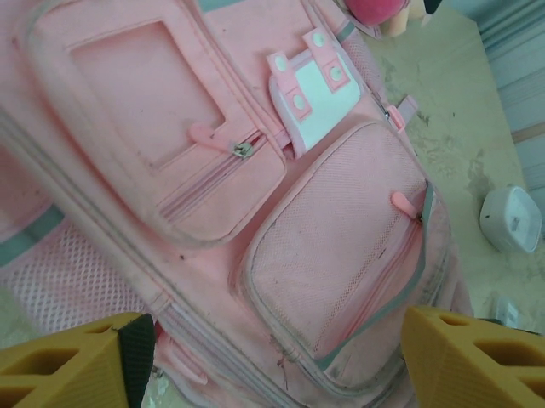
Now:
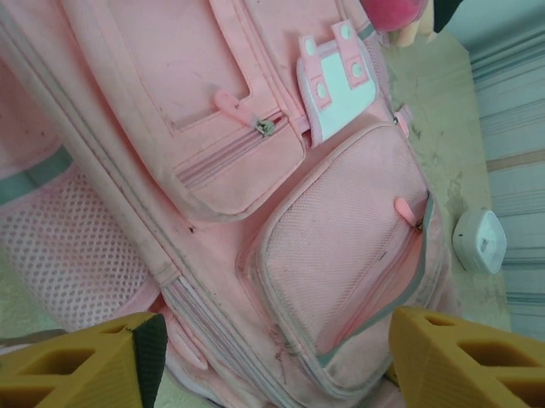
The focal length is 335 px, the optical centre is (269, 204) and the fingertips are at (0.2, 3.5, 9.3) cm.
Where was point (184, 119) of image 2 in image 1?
[162, 158]
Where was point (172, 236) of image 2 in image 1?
[162, 268]
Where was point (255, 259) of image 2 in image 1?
[243, 277]
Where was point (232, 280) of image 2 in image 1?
[227, 298]
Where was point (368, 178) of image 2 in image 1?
[360, 181]
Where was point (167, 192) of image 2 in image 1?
[153, 228]
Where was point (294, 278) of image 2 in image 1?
[286, 288]
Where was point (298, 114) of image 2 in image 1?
[277, 130]
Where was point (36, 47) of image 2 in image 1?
[19, 122]
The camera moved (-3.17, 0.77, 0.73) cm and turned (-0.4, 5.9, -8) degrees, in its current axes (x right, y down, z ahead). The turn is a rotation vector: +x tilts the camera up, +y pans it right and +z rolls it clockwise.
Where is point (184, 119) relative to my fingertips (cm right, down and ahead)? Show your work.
Same point in image 1: (162, 158)
Lens distortion: small
Corrected for the turn = (162, 158) rotated by (0.4, -5.9, 8) degrees = (131, 136)
Parallax in x = 131 - 184 = -53 px
Pixels from centre = 131 - 269 = -138 px
Depth = (focal length · move right - pixels from centre · move ahead) / parallax = (335 · (-3.17) - (-138) · 0.73) / (-53) = (-1061.95 - (-100.74)) / (-53) = -961.21 / (-53) = 18.1 cm
Right of the camera = (x - centre x) · depth / focal length = (184 - 269) · 18.1 / 335 = -4.6 cm
Down from the camera = (y - centre y) · depth / focal length = (119 - 204) · 18.1 / 335 = -4.6 cm
Offset = (right, down, depth) - fingertips = (-4.6, -4.6, 18.1) - (0.2, 3.5, 9.3) = (-4.8, -8.1, 8.8) cm
Between the fingers? no
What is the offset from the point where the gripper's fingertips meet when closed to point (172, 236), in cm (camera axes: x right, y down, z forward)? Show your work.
Same point in image 1: (162, 268)
Lens distortion: small
Corrected for the turn = (162, 268) rotated by (0.4, -5.9, 8) degrees = (115, 250)
Parallax in x = 115 - 172 = -57 px
Pixels from centre = 115 - 269 = -154 px
Depth = (focal length · move right - pixels from centre · move ahead) / parallax = (335 · (-3.17) - (-154) · 0.73) / (-57) = (-1061.95 - (-112.42)) / (-57) = -949.53 / (-57) = 16.7 cm
Right of the camera = (x - centre x) · depth / focal length = (172 - 269) · 16.7 / 335 = -4.8 cm
Down from the camera = (y - centre y) · depth / focal length = (236 - 204) · 16.7 / 335 = 1.6 cm
Offset = (right, down, depth) - fingertips = (-4.8, 1.6, 16.7) - (0.2, 3.5, 9.3) = (-5.0, -1.9, 7.4) cm
Between the fingers? no
